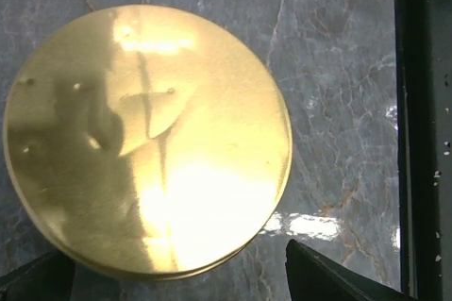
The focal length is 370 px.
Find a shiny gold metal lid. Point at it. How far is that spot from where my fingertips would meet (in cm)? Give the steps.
Where the fingertips would meet: at (180, 253), depth ≈ 14.9 cm
Shiny gold metal lid: at (148, 140), depth ≈ 10.1 cm
Forward = object depth - fingertip depth = 10.1 - 14.9 = -4.8 cm
Right of the fingertips ≈ -0.8 cm
Down from the fingertips ≈ -3.7 cm
Total distance = √(forward² + right² + down²) = √((-4.8)² + (-0.8)² + (-3.7)²) = 6.1 cm
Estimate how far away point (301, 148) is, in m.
0.185
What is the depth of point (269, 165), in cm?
10.6
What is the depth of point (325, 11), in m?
0.205
